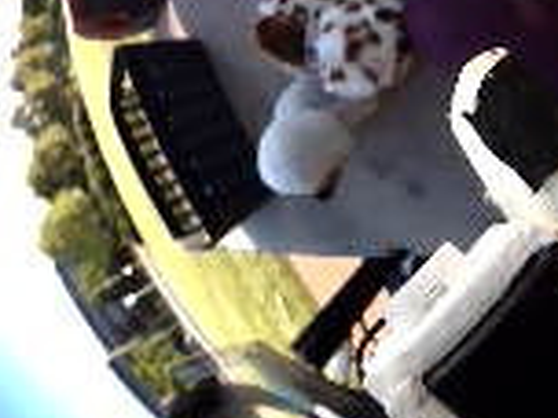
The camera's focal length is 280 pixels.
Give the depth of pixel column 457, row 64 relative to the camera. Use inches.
5.1

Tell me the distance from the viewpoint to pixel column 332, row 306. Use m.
0.474

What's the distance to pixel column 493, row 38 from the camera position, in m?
0.101

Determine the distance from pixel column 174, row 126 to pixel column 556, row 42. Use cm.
42.8

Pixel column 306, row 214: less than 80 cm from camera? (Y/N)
Y

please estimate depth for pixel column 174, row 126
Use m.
0.388

